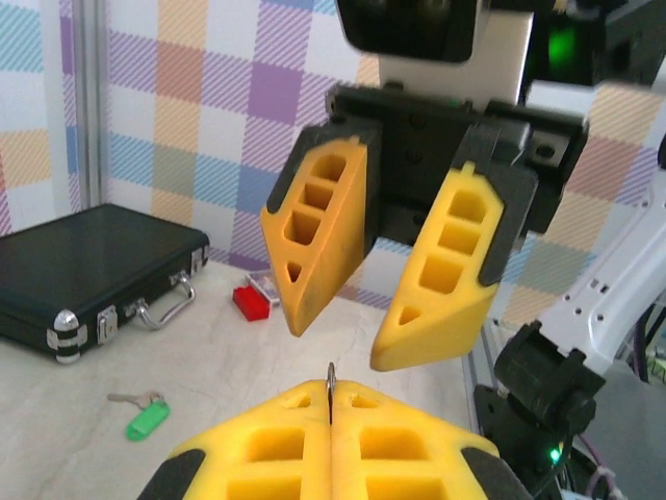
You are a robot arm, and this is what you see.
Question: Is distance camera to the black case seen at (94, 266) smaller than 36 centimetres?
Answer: no

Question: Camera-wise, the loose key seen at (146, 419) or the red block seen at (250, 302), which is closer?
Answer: loose key

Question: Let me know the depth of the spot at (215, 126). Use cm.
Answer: 73.1

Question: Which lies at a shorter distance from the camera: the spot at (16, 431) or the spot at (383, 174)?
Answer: spot at (383, 174)

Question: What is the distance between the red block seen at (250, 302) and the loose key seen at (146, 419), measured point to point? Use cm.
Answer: 23.1

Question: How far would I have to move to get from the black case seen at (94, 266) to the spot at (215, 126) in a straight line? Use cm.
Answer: 34.2

